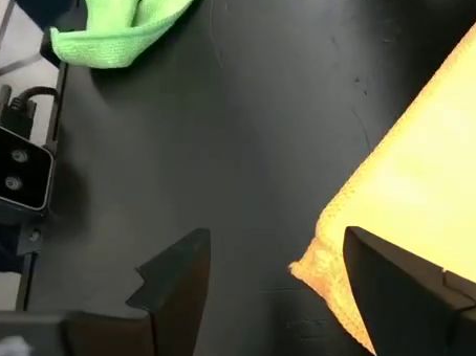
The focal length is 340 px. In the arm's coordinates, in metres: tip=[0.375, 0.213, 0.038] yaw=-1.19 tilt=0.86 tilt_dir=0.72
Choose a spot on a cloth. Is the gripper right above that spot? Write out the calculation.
Cloth: pixel (459, 191)
Spot straight below the gripper: (305, 265)
Error right in the image ~ 0.063 m
Error up in the image ~ 0.023 m
Image right, in the arm's axes = (cos(yaw), sin(yaw)) = (cos(-1.19), sin(-1.19)) = (0.372, -0.928)
Image up, in the arm's axes = (-sin(yaw), cos(yaw)) = (0.928, 0.372)
Move = error right * image right + error up * image up = 0.063 * (0.372, -0.928) + 0.023 * (0.928, 0.372) = (0.045, -0.050) m
New position = tip + move = (0.375, 0.213) + (0.045, -0.050) = (0.420, 0.163) m
Length of the move = sqrt(0.045**2 + (-0.050)**2) = 0.067 m
Lined up (within 0.02 m)? 0.067 >= 0.02, so no
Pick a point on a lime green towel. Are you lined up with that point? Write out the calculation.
Lime green towel: pixel (129, 20)
Spot straight below the gripper: (305, 265)
Error right in the image ~ -0.106 m
Error up in the image ~ 0.173 m
Image right, in the arm's axes = (cos(yaw), sin(yaw)) = (cos(-1.19), sin(-1.19)) = (0.372, -0.928)
Image up, in the arm's axes = (-sin(yaw), cos(yaw)) = (0.928, 0.372)
Move = error right * image right + error up * image up = -0.106 * (0.372, -0.928) + 0.173 * (0.928, 0.372) = (0.121, 0.163) m
New position = tip + move = (0.375, 0.213) + (0.121, 0.163) = (0.496, 0.376) m
Length of the move = sqrt(0.121**2 + 0.163**2) = 0.203 m
Lined up (within 0.02 m)? 0.203 >= 0.02, so no
